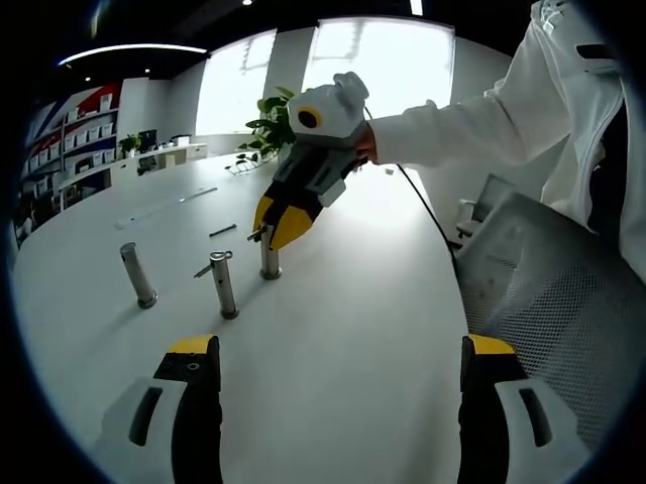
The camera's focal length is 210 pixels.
**Distance of the spot at column 463, row 172 from the lens, in m? Reply in plain English.**
In this image, the depth of the spot at column 463, row 172 is roughly 1.99 metres.

**Estimate the distance from the camera to the spot at column 398, row 80. In m, please. Reply in plain English.**
Seen from the camera, the spot at column 398, row 80 lies at a depth of 1.79 metres.

**Between the spot at column 172, row 138 and the spot at column 463, row 172, how far is it, in m? Reply in plain English.**
The segment joining the spot at column 463, row 172 and the spot at column 172, row 138 has a length of 4.49 metres.

**how far is it the spot at column 427, row 313 to the spot at column 398, row 80
In m, please. Reply in plain English.**
The real-world distance between the spot at column 427, row 313 and the spot at column 398, row 80 is approximately 2.58 metres.

